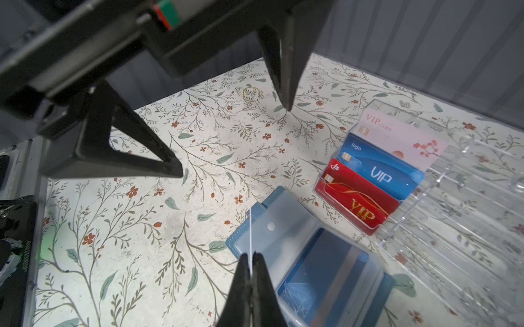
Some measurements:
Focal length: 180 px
Query: Hit the blue VIP card near [386, 170] sideways toward the farthest side edge of the frame. Which way is that, right or left?
Result: left
Query: Does moving the red VIP card near [342, 186] to the image centre require decreasing its x-coordinate?
Result: yes
